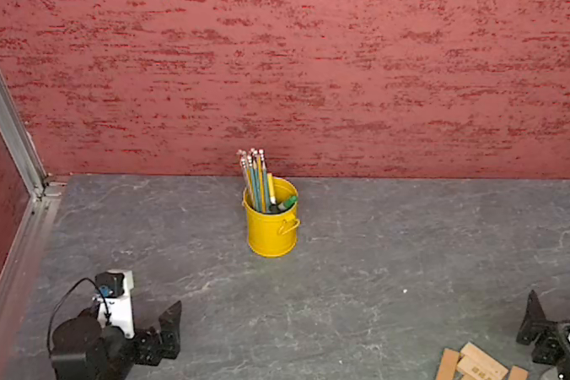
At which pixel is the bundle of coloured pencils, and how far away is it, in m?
(262, 190), 1.053 m
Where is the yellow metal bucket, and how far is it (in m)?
(271, 233), 1.063 m
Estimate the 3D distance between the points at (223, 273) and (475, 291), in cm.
45.0
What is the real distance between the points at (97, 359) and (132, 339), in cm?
9.8
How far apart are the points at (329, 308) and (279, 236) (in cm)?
15.4
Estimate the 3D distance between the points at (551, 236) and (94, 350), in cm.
85.0
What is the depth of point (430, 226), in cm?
116.9
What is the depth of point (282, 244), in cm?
110.5
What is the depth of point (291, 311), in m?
1.044
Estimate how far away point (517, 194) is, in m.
1.230
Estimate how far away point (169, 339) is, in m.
0.856
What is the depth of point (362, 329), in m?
1.022
